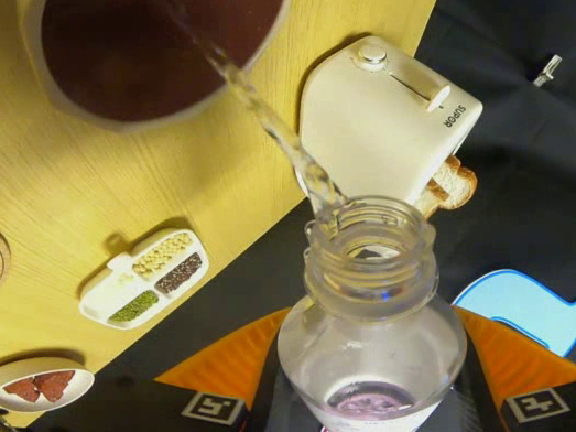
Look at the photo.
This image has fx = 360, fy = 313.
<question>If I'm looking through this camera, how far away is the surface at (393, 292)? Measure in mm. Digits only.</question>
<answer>92</answer>
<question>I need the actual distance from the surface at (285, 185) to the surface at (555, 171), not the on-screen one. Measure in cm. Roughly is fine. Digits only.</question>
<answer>67</answer>
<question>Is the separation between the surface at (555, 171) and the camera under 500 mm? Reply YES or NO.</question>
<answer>NO.</answer>
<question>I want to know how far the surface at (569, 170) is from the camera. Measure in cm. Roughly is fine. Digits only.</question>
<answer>71</answer>
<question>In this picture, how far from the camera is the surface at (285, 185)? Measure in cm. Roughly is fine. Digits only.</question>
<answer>54</answer>
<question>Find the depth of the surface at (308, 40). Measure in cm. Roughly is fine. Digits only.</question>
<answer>30</answer>
